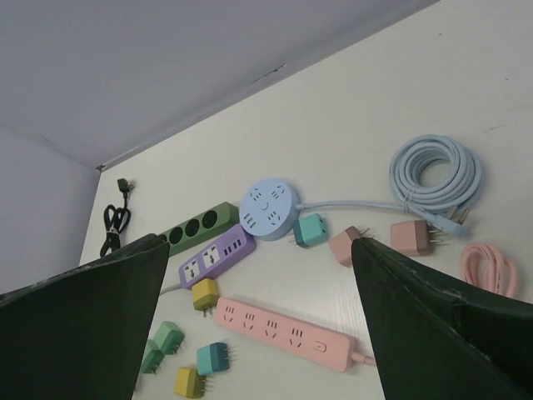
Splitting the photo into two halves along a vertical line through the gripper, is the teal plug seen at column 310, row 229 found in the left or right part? right
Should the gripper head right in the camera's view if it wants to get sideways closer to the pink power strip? yes
